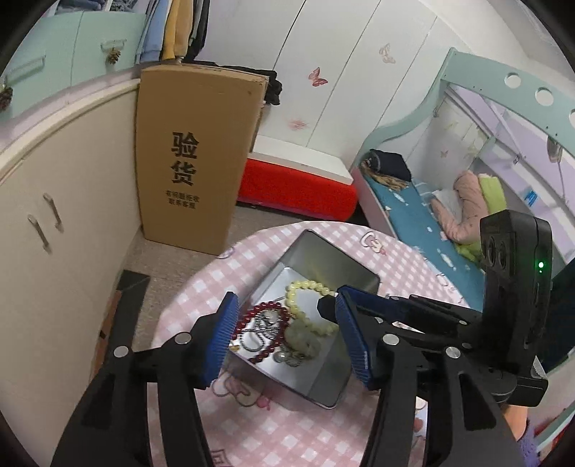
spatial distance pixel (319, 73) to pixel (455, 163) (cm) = 143.2
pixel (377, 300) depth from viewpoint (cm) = 15.8
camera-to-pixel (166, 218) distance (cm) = 90.5
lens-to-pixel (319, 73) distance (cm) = 107.3
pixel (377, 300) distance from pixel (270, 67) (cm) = 139.7
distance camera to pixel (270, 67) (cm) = 102.7
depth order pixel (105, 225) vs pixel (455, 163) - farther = pixel (455, 163)
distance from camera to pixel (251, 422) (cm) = 13.9
